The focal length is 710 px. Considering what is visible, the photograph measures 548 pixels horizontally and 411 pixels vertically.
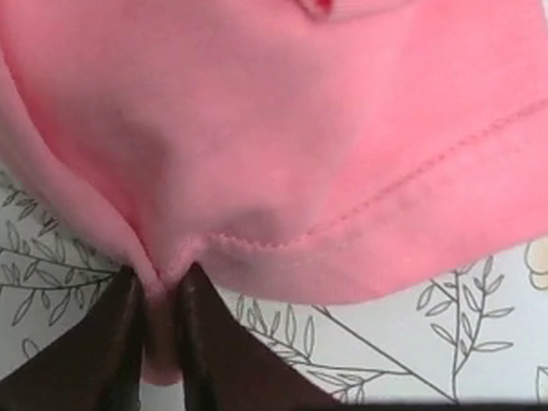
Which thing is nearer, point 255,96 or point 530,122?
point 255,96

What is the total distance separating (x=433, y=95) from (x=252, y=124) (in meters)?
0.035

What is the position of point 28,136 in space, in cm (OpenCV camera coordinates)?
(-4.2, -1.2, 11.6)

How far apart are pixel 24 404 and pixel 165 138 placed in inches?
2.17

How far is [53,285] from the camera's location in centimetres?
14.8

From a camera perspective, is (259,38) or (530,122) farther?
(530,122)

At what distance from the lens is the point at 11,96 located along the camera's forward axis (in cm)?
11.2

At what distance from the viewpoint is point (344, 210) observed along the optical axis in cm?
13.0

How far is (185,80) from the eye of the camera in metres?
0.115

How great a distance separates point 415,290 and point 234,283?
4.4cm

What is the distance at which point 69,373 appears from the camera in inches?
3.36

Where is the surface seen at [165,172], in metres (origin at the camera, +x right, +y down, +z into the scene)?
(-0.019, -0.006, 0.120)

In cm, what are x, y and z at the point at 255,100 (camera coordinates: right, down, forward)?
(-0.3, -1.7, 11.7)

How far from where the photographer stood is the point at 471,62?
0.437ft

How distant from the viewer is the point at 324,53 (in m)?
0.114

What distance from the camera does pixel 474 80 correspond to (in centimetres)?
13.4

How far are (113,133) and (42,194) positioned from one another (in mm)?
21

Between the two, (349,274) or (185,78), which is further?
(349,274)

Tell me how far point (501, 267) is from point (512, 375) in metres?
0.027

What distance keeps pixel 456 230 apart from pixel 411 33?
0.125 ft

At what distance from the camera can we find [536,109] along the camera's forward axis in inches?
5.44
